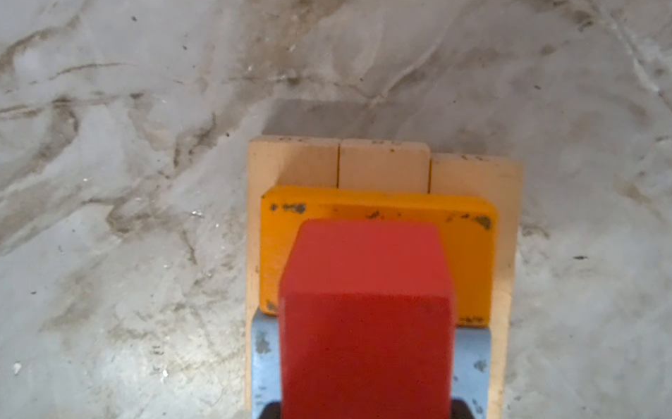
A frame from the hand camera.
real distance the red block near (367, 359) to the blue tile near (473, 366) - 0.050 m
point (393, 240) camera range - 0.097 m
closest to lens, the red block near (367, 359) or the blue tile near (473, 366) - the red block
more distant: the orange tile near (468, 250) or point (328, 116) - point (328, 116)
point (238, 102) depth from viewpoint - 0.141 m
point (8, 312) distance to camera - 0.164 m
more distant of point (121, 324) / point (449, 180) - point (121, 324)
